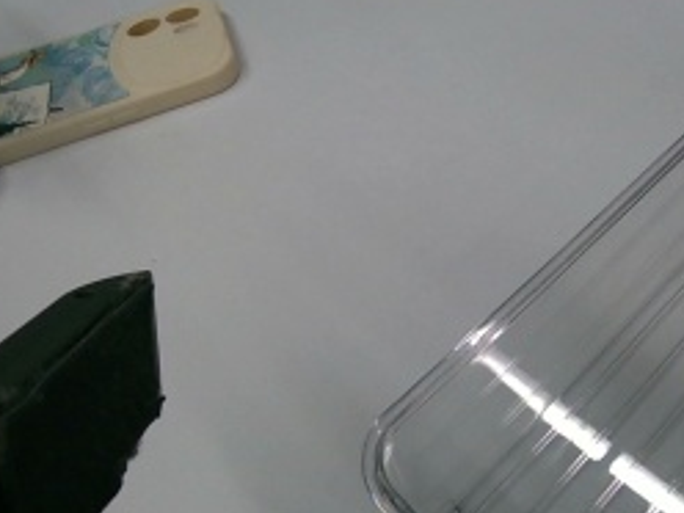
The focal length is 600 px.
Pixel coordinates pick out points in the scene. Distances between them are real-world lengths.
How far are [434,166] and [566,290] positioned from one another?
0.07 meters

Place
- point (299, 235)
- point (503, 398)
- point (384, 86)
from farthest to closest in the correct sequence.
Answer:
point (384, 86)
point (299, 235)
point (503, 398)

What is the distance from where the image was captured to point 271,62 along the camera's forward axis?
296mm

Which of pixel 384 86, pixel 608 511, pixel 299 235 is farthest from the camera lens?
pixel 384 86

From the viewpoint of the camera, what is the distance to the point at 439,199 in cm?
22.4

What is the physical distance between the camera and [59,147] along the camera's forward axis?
0.948 ft

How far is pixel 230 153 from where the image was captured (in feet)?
0.86

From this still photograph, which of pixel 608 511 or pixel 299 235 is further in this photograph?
pixel 299 235

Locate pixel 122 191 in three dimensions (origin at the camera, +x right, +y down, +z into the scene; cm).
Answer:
(-9.4, -2.8, 26.1)

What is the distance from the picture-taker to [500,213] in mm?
216

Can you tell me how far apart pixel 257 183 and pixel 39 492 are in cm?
19.1

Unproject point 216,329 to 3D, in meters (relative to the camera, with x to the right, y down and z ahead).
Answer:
(-0.043, 0.025, 0.209)

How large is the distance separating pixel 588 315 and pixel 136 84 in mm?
230

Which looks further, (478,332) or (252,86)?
(252,86)

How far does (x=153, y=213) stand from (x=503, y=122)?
148 millimetres

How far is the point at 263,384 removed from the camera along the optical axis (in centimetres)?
19.3

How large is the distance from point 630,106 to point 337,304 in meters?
0.14

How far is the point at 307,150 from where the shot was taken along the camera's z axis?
254 millimetres

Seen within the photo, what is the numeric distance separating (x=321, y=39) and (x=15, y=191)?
161mm

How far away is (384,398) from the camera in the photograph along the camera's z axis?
183 mm

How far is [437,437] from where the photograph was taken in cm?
17.2

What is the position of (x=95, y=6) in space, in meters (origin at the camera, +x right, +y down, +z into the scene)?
(-0.149, -0.151, 0.365)
